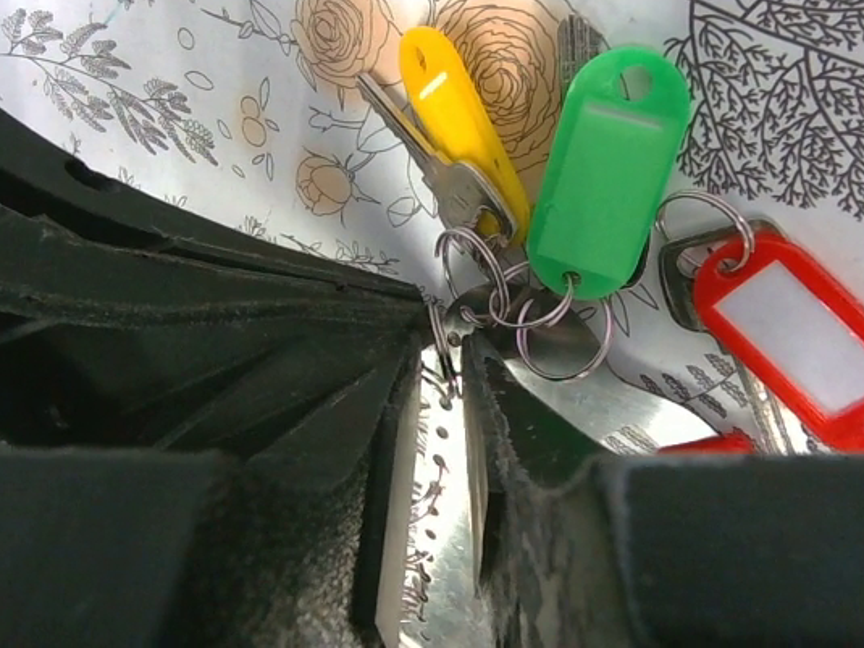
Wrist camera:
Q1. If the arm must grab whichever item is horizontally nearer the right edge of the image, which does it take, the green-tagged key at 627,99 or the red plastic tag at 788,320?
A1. the red plastic tag

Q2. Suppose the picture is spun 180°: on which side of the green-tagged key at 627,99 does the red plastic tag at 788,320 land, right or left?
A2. left

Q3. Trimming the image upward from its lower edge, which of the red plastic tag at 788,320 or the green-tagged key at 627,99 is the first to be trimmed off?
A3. the red plastic tag

